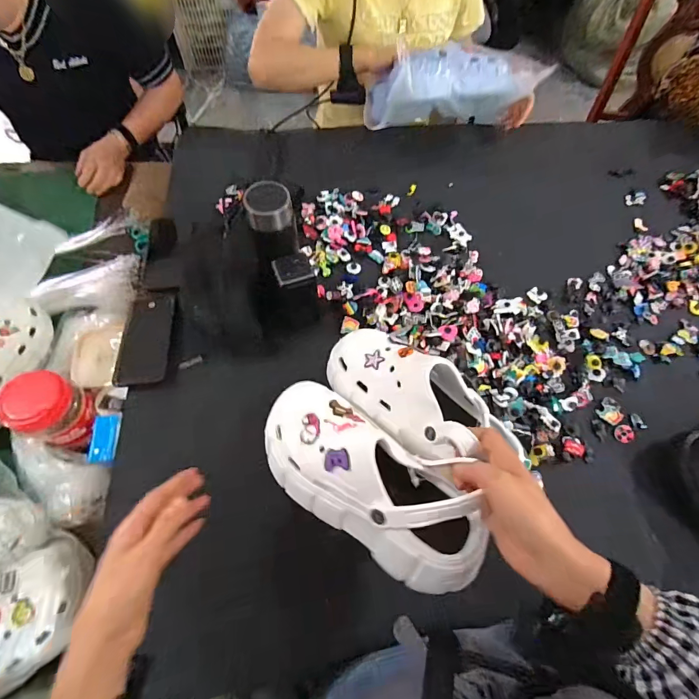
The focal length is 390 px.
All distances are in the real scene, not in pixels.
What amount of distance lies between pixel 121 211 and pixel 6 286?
0.291 meters

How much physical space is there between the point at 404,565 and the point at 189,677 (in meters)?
0.380

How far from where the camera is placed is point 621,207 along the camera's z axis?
30.34 inches

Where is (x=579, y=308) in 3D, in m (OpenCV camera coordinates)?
(0.404, -0.072, 0.662)

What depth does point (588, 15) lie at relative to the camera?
6.080 feet

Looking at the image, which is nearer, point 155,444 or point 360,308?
point 155,444

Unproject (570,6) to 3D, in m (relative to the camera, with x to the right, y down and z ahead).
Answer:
(1.134, -1.751, 1.893)

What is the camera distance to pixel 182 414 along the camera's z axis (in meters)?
0.605

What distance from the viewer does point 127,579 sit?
12.88 inches

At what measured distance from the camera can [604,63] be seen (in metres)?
1.941

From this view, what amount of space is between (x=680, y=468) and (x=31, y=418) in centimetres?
88.8

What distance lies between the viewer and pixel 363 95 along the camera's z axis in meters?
0.749

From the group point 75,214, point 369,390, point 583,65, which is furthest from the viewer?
point 583,65

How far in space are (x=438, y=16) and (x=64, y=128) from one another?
878 mm

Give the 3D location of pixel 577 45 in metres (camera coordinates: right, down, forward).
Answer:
(1.211, -1.610, 1.965)

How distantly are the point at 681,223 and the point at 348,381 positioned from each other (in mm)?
773

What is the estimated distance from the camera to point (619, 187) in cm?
77.9

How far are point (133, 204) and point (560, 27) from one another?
237.3 cm

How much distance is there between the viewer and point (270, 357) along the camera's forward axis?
0.646 metres

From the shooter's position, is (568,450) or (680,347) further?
(680,347)

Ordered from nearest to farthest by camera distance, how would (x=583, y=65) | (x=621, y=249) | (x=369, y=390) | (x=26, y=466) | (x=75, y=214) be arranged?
(x=369, y=390)
(x=26, y=466)
(x=621, y=249)
(x=75, y=214)
(x=583, y=65)

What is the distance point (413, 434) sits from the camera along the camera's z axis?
0.442 meters

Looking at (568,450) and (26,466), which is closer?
(568,450)
